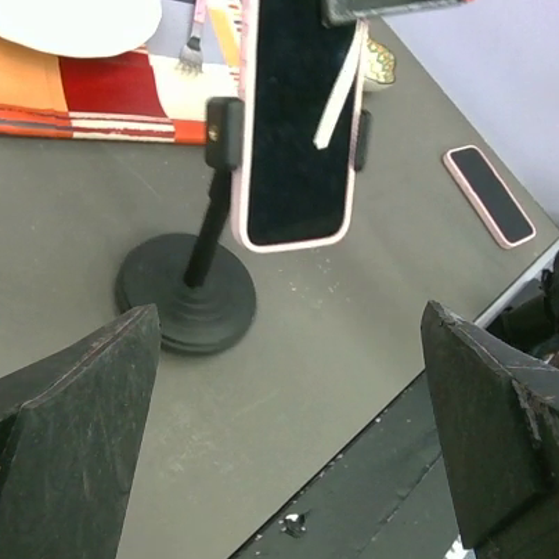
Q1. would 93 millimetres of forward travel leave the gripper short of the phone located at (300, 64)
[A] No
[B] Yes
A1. [B] Yes

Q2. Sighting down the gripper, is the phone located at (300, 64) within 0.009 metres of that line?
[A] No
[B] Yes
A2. [A] No

